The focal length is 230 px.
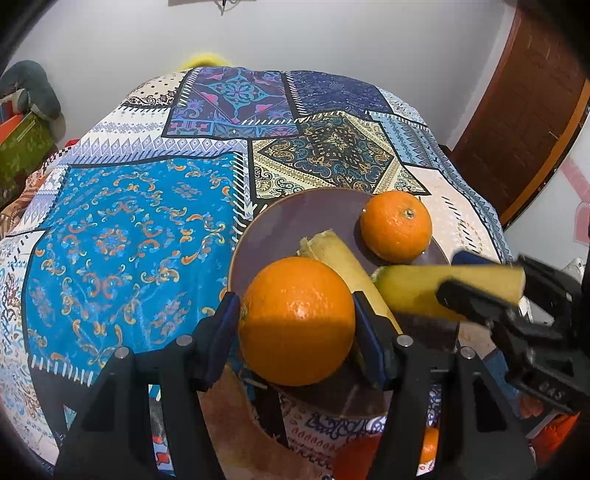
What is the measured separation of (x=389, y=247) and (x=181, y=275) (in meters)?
0.159

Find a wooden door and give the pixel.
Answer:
[524,111]

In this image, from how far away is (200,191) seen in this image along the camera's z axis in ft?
0.681

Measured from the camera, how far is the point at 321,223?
7.63 inches

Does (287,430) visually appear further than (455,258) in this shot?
No

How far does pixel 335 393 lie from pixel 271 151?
0.270 m

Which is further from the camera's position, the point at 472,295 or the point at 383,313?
the point at 383,313

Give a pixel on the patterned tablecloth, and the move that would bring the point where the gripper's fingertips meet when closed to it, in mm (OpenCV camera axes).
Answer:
(148,229), offset (-128, -43, 37)

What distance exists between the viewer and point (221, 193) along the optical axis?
0.204 metres

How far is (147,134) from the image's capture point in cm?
23.8

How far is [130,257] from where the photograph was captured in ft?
0.487

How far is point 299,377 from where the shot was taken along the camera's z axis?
0.093 m

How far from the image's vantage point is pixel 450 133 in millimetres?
1609

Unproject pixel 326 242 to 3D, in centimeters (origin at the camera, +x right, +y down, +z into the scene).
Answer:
(2.2, 0.2, 15.9)

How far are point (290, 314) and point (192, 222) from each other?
0.131 meters

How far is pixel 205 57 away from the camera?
0.762m

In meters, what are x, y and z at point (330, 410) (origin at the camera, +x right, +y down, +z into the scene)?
(0.021, 0.102, 0.106)

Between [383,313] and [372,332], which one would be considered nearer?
[372,332]

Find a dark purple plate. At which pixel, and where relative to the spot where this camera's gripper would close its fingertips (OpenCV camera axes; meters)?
(295, 218), offset (0.000, -0.052, 0.059)

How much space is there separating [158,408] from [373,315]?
5.85 inches

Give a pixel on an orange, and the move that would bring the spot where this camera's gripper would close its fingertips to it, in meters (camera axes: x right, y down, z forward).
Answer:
(295, 318), offset (0.000, -0.002, -0.040)
